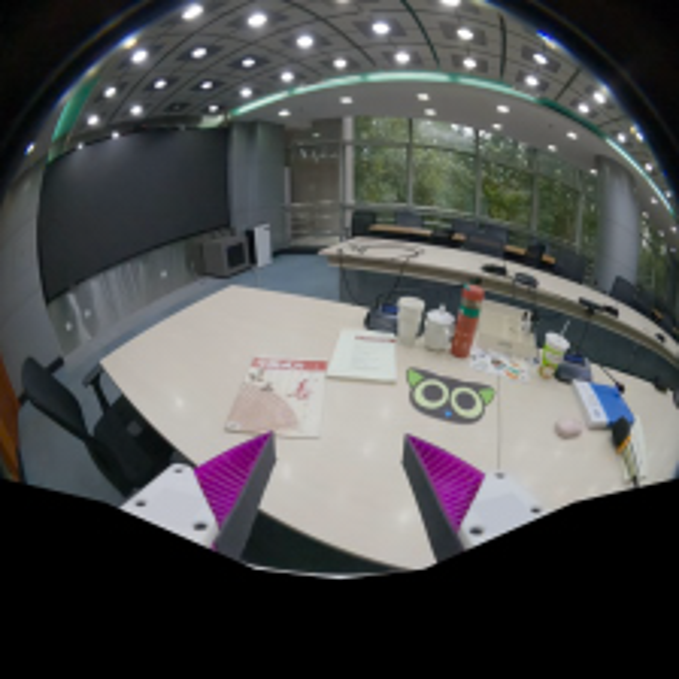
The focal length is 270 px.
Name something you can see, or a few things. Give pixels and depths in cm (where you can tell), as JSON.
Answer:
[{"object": "mouse", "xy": [568, 425]}, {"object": "long pale table", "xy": [183, 365], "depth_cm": 72.4}]

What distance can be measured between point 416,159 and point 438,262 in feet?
12.19

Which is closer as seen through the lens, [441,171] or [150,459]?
[150,459]

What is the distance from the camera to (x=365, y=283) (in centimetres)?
238.7

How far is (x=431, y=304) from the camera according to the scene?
2162 millimetres

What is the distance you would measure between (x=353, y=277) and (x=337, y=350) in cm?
175.4

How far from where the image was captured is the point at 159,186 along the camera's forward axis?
267.3 centimetres

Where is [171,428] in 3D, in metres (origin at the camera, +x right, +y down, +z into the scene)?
(-0.396, 0.212, 0.503)

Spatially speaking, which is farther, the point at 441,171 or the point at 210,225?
the point at 441,171

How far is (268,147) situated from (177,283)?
3.10 metres

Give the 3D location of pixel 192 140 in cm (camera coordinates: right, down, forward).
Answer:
(-236.2, -316.7, 277.7)

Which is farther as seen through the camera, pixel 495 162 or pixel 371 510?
pixel 495 162

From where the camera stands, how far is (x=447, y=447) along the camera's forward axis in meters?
0.48

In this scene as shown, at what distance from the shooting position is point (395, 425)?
0.54 metres

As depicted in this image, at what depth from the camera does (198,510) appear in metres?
0.07

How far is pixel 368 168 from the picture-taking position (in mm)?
4474

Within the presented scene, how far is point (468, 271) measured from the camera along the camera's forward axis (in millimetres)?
1669

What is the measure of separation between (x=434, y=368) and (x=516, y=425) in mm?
293
